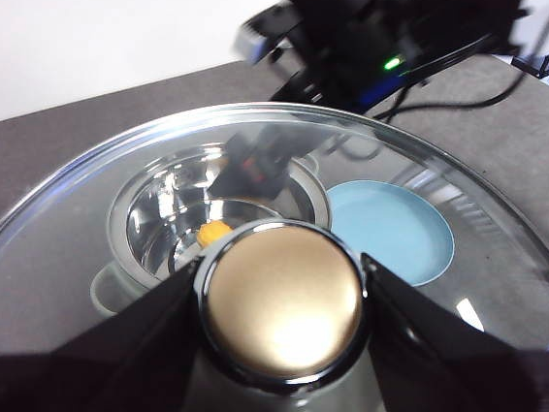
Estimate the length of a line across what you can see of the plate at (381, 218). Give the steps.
Real size ~ 20.1 cm
Edge pixels: (330, 189), (450, 262)
Size in the image = sqrt((450 - 330)**2 + (262 - 189)**2) = 140 px
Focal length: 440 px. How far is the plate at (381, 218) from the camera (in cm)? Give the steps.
Distance from the camera = focal length * real size / size in the image = 440 * 20.1 / 140 = 63.2 cm
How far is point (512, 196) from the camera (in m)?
0.705
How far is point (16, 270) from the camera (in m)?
0.168
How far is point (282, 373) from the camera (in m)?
0.089
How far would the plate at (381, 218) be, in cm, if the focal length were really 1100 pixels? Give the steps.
Distance from the camera = focal length * real size / size in the image = 1100 * 20.1 / 140 = 157.9 cm
